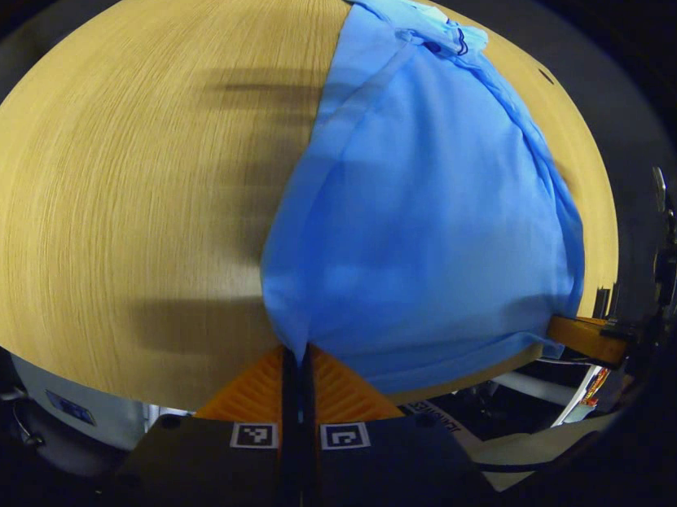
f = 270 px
The shirt at <428, 219> is how far from the camera in cm? Round it. Just the number.

17

Camera distance of the spot at pixel <429, 338> in cm? Round it. Just the number.

17

So how far is the spot at pixel <292, 89> from the shirt at <428, 219> in cm? Round it. Just the number.

14

how much behind the spot at pixel <125, 282> is the spot at pixel <443, 236>
Give it in cm. Round it. Just the number.

5

Between the spot at pixel <403, 168> and the spot at pixel <243, 210>, which is at greater depth?

spot at pixel <403, 168>

Please report the distance between the lens and the spot at pixel <292, 89>. Give it in cm. Round it. Just the number.

15

The spot at pixel <346, 190> — depth in cm? Round it. Just the number.

16

